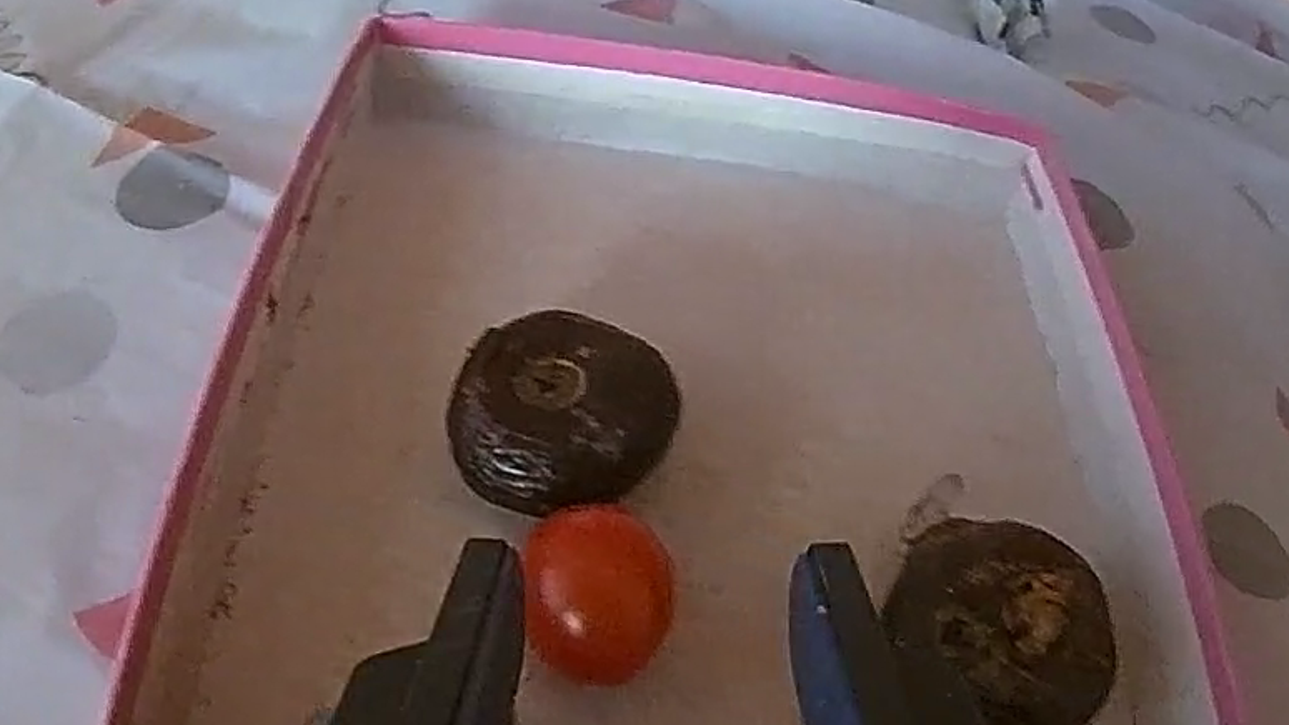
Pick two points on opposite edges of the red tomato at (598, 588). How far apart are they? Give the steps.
Actual size ≈ 3.0 cm
Opposite edges: (594, 507), (604, 684)
Size in the image = √((604 − 594)² + (684 − 507)²) = 177 px
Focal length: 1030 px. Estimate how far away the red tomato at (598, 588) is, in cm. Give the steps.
Distance from the camera = focal length × actual size ÷ size in the image = 1030 × 3.0 ÷ 177 = 17.5 cm
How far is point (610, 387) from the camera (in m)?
0.190
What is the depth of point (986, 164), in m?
0.272
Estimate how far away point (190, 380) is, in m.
0.204
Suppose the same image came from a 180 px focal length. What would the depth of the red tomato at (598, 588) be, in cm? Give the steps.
Distance from the camera = focal length × actual size ÷ size in the image = 180 × 3.0 ÷ 177 = 3.1 cm
